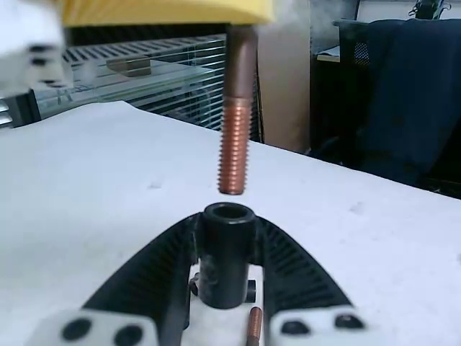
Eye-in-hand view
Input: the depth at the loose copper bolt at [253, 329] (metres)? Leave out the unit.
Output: 0.217
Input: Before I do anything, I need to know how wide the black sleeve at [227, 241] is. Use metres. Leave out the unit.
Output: 0.021
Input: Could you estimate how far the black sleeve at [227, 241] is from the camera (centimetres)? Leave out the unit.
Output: 12.0
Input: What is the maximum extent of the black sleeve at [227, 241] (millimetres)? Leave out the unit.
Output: 42
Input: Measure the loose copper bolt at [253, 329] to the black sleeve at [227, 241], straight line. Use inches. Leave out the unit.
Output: 5.0
